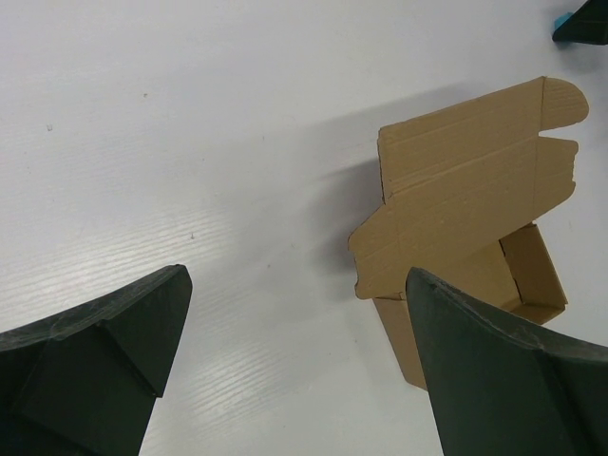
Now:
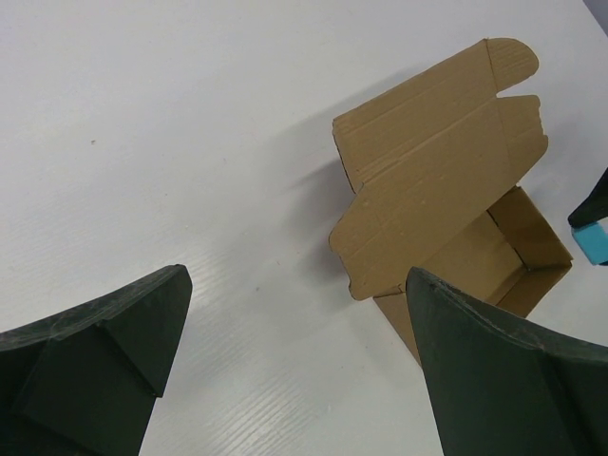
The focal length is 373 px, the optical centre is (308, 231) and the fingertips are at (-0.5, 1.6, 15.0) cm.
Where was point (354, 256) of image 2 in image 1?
[367, 259]
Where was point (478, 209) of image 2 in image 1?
[491, 238]
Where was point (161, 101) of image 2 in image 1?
[215, 67]
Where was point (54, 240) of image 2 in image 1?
[94, 181]
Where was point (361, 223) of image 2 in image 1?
[381, 230]
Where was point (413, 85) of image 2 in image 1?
[463, 109]
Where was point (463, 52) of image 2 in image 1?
[519, 86]
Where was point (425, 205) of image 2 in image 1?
[443, 225]
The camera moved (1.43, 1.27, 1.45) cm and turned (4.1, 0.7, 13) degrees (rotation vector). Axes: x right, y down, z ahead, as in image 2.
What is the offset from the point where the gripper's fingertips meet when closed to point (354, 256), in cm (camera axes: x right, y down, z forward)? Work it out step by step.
In image 1: (367, 259)
Lens distortion: small
Corrected for the turn = (367, 259) rotated by (-4.1, -0.7, -13) degrees = (371, 272)
Shift in x = 371 - 354 = 17 px
Pixels from centre = 371 - 308 = 63 px
Depth = (focal length * move right - pixels from centre * move ahead) / shift = (373 * 1.43 - 63 * 1.45) / 17 = (533.39 - 91.35) / 17 = 442.04 / 17 = 26.0 cm
Right of the camera = (x - centre x) * depth / focal length = (354 - 308) * 26.0 / 373 = 3.2 cm
Down from the camera = (y - centre y) * depth / focal length = (256 - 231) * 26.0 / 373 = 1.7 cm
From the fingertips = (right, down, depth) - fingertips = (3.2, 1.7, 26.0) - (-0.5, 1.6, 15.0) = (3.7, 0.1, 11.0) cm
Would closing now pinch that exact spot? no
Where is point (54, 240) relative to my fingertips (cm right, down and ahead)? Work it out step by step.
In image 1: (94, 181)
Lens distortion: small
Corrected for the turn = (94, 181) rotated by (-4.1, -0.7, -13) degrees = (86, 257)
Shift in x = 86 - 54 = 32 px
Pixels from centre = 86 - 308 = -222 px
Depth = (focal length * move right - pixels from centre * move ahead) / shift = (373 * 1.43 - (-222) * 1.45) / 32 = (533.39 - (-321.9)) / 32 = 855.29 / 32 = 26.7 cm
Right of the camera ≈ -18.4 cm
Down from the camera ≈ 0.7 cm
From the fingertips = (right, down, depth) - fingertips = (-18.4, 0.7, 26.7) - (-0.5, 1.6, 15.0) = (-17.9, -0.9, 11.7) cm
Would closing now pinch that exact spot? no
